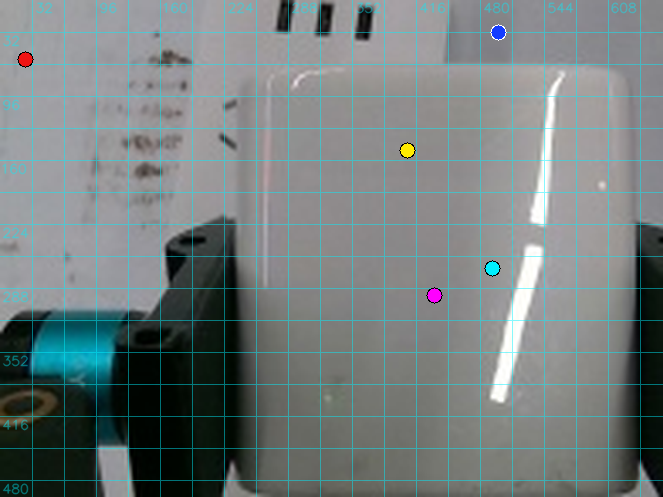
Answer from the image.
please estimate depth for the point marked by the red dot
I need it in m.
Its depth is about 0.297 m.
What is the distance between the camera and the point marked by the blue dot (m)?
Roughly 0.280 m.
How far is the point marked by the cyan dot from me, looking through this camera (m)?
The point marked by the cyan dot sits about 0.073 m away.
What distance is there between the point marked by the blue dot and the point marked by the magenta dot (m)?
That's roughly 0.231 m.
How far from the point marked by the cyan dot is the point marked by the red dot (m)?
That's roughly 0.274 m.
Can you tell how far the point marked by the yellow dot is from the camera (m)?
It's 0.075 m away.
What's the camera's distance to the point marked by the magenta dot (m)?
Looks like 0.073 m.
